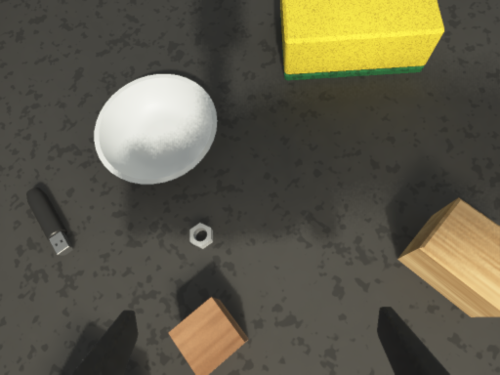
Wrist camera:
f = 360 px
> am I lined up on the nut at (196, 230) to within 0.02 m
No.
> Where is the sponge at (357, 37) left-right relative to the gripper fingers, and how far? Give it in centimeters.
Just about 6.3 cm to the right.
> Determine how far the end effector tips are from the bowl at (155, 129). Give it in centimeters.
16.5 cm from the fingertips.
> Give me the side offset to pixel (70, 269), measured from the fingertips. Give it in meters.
0.113 m to the left, more or less.
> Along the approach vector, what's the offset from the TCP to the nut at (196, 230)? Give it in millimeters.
98 mm more.
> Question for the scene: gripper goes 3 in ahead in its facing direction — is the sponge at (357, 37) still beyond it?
Yes.
